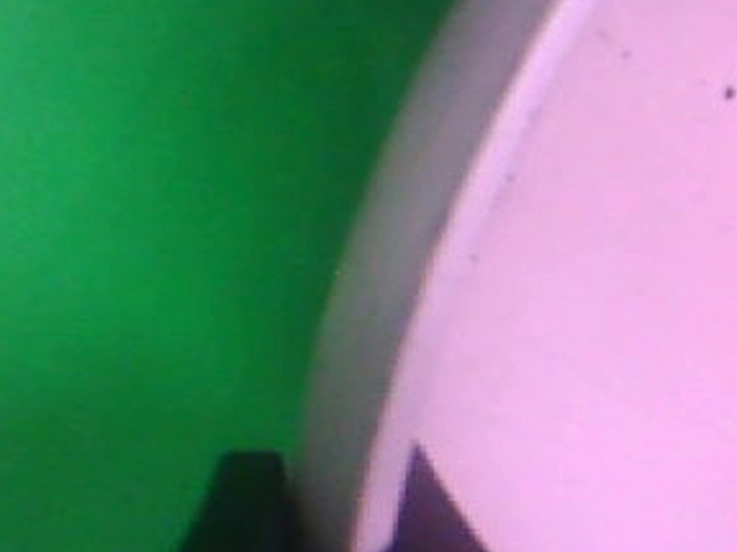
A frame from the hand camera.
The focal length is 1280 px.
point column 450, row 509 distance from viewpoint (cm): 10.9
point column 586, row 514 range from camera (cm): 13.4
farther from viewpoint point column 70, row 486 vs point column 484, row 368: point column 70, row 486
